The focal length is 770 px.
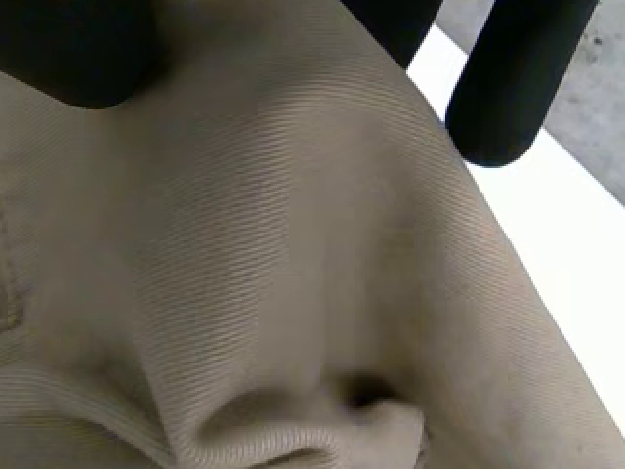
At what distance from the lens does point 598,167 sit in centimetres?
62.4

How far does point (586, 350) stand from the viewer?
0.471 m

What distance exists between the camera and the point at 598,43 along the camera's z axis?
592mm

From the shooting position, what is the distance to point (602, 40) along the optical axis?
0.589 m
